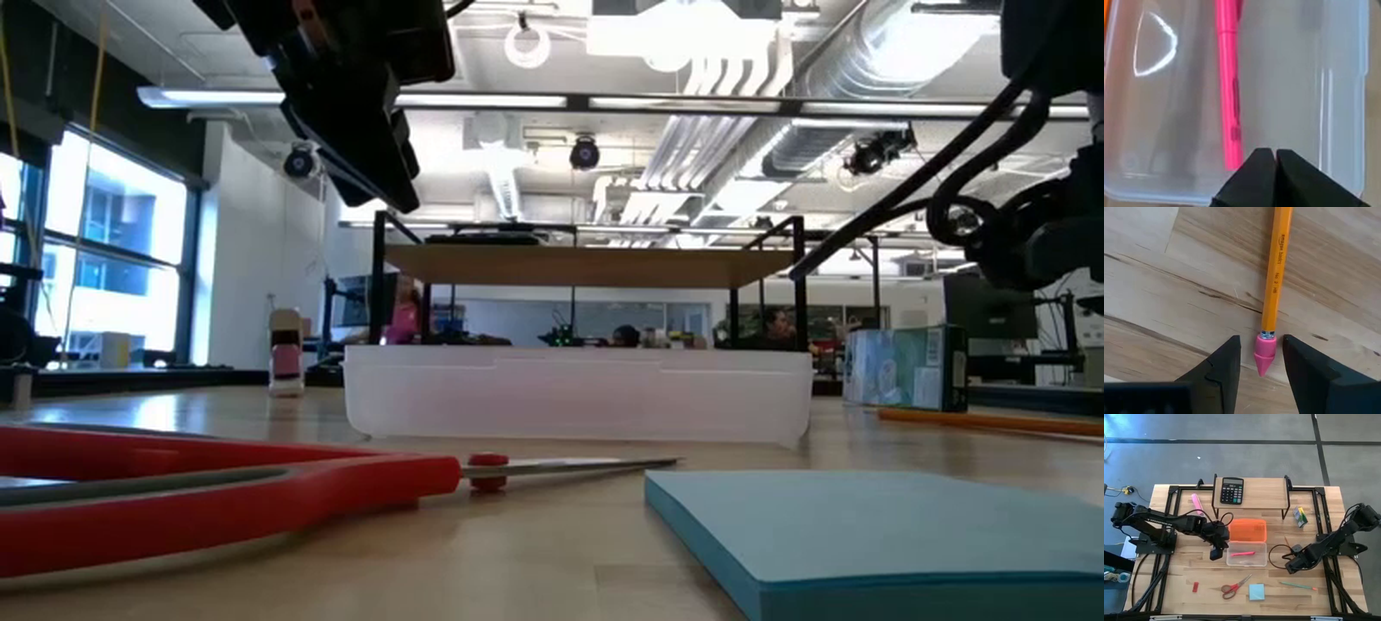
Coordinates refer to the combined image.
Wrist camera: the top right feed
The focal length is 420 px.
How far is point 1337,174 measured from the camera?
0.234 m

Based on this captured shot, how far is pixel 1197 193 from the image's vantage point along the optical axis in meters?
0.219

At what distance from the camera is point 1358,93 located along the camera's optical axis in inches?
8.68

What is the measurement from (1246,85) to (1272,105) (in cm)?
1.9

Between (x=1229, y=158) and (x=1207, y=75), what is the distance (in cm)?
5.1

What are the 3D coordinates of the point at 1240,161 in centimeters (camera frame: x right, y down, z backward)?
(-0.1, 3.0, -21.8)

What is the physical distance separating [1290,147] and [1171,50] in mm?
87

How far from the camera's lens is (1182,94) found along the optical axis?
23.2 cm

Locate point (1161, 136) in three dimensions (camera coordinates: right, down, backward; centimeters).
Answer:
(-4.3, 1.8, -22.4)

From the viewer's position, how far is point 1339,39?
0.818 feet

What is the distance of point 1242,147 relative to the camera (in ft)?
0.767

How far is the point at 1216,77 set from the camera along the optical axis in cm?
23.9

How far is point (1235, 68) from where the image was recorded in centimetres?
23.3

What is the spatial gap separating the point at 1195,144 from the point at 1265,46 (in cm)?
7.3

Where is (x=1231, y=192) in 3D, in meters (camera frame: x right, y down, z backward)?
(-0.002, 0.017, -0.079)

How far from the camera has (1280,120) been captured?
243 millimetres

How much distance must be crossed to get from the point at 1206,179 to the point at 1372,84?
4.75 inches

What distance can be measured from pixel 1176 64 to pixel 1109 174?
70 millimetres
